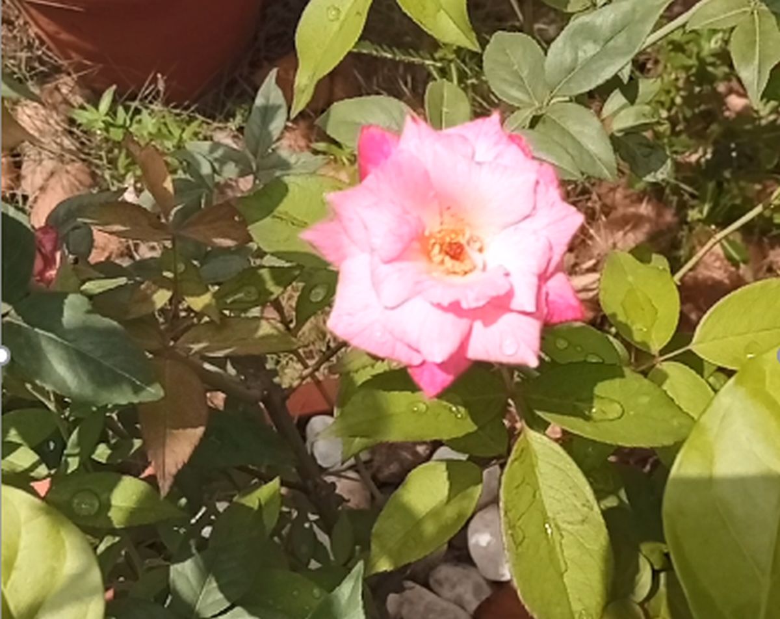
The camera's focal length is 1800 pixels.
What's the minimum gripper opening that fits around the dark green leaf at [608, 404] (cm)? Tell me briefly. It measures about 2.4 centimetres.
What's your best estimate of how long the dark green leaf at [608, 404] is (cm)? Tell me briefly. around 5.3 centimetres
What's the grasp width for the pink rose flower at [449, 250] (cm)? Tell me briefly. Roughly 7.4 centimetres.
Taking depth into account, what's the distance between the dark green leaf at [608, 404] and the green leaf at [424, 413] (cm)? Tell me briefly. They're about 5.8 centimetres apart.
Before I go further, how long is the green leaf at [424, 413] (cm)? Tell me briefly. around 5.1 centimetres
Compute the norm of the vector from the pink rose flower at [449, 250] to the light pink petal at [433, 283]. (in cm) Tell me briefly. Around 2.2 centimetres.
